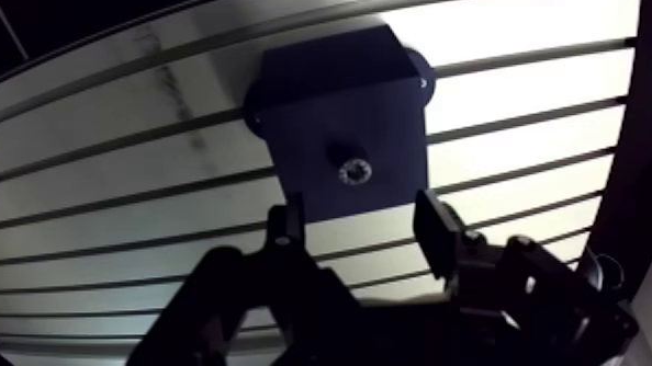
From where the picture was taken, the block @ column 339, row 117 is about 18.5 cm away.
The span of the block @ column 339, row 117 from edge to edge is 7.4 cm.
